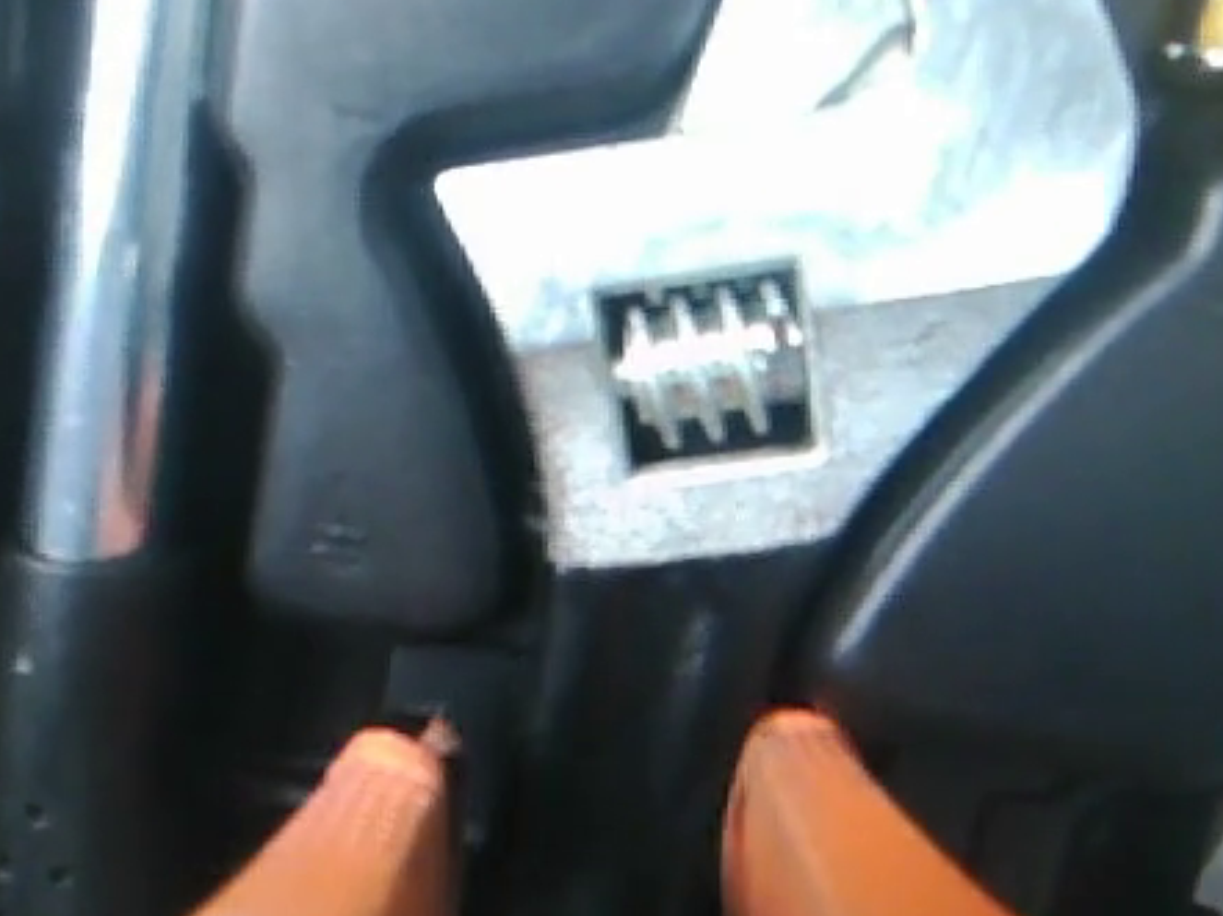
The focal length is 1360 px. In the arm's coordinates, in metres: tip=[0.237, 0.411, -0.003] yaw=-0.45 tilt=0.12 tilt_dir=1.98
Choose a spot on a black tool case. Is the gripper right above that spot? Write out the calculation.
Black tool case: at (441, 1)
Spot straight below the gripper: (607, 802)
Error right in the picture ≈ -0.013 m
Error up in the picture ≈ 0.066 m
Picture right, in the arm's axes = (cos(yaw), sin(yaw)) = (cos(-0.45), sin(-0.45)) = (0.900, -0.435)
Picture up, in the arm's axes = (-sin(yaw), cos(yaw)) = (0.435, 0.900)
Move = error right * picture right + error up * picture up = -0.013 * (0.900, -0.435) + 0.066 * (0.435, 0.900) = (0.017, 0.065) m
Target = tip + move = (0.237, 0.411) + (0.017, 0.065) = (0.254, 0.476) m
Distance to move = sqrt(0.017^2 + 0.065^2) = 0.067 m
Lined up (within 0.02 m)? 0.067 >= 0.02, so no
